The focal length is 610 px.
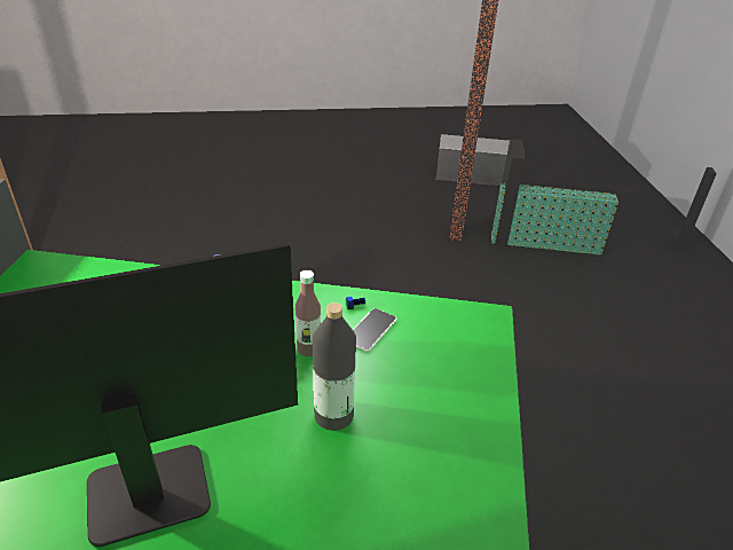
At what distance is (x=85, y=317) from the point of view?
91.2cm

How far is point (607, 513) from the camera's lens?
207.8 cm

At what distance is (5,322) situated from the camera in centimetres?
87.0

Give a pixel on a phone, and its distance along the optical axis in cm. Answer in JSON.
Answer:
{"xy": [372, 329], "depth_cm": 158.3}

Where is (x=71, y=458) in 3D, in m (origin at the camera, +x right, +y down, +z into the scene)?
(-0.512, 0.319, 1.065)

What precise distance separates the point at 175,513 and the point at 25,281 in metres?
0.914

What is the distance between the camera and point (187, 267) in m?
0.924

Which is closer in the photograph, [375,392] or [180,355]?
[180,355]

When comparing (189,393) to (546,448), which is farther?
(546,448)

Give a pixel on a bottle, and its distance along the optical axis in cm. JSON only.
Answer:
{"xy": [333, 370], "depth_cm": 122.0}

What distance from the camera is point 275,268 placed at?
0.984m

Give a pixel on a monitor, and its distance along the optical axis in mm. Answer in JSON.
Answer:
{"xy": [143, 377], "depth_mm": 1018}

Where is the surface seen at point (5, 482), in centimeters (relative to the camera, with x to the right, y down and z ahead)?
(-70.7, 40.7, 120.3)

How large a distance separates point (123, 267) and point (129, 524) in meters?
0.841

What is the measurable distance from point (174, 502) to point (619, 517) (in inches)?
61.40

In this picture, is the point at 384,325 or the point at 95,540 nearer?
the point at 95,540

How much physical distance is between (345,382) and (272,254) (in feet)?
1.287

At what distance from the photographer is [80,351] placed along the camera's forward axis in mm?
943

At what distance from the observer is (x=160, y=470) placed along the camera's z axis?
4.022ft

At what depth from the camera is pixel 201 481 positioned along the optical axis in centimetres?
120.8
